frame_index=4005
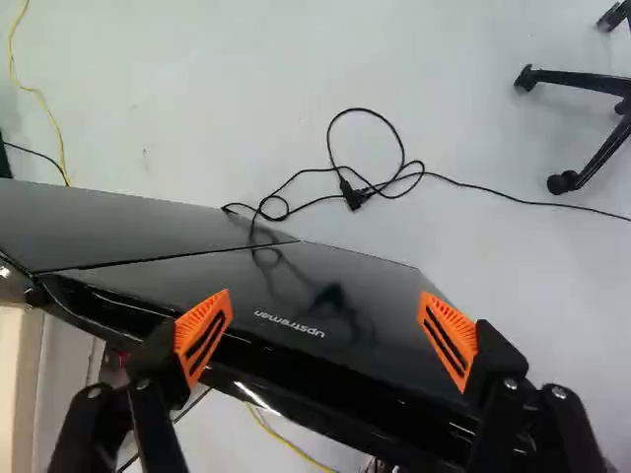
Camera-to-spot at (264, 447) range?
I'd say 105.9 cm.
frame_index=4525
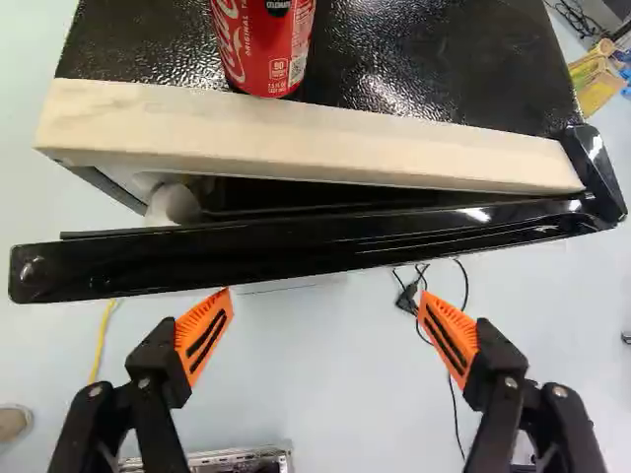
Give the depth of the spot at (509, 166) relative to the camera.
Depth: 20.9 cm.
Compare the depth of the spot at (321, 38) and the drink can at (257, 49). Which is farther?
The spot at (321, 38) is the farther one.
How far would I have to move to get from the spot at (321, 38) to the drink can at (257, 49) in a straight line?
About 9.3 cm apart.
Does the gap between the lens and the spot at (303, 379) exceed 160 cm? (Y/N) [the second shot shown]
N.
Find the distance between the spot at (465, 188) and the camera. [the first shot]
The camera is 86.3 cm from the spot at (465, 188).
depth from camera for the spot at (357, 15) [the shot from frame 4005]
Approximately 91.5 cm.
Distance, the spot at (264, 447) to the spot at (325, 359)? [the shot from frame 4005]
About 124.4 cm, straight-line.
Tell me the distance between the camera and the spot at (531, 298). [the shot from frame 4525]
Roughly 119.2 cm.
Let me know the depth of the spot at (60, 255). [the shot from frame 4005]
Maybe 24.7 cm.
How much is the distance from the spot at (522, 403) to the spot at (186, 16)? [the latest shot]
Around 33.3 cm.
